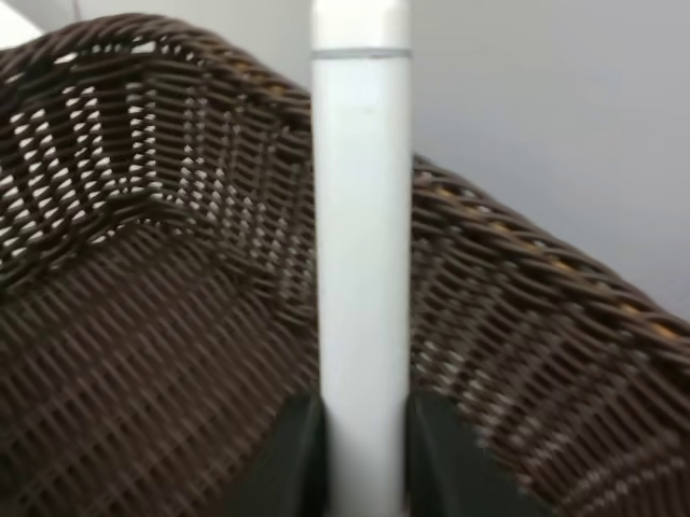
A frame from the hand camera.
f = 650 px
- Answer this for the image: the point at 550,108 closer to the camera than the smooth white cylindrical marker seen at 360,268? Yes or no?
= No.
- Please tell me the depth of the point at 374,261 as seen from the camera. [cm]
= 10.0
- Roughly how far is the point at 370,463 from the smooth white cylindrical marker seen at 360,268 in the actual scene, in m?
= 0.034
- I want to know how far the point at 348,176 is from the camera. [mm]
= 97
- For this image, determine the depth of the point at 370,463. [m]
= 0.110
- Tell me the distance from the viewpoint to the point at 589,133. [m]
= 0.342
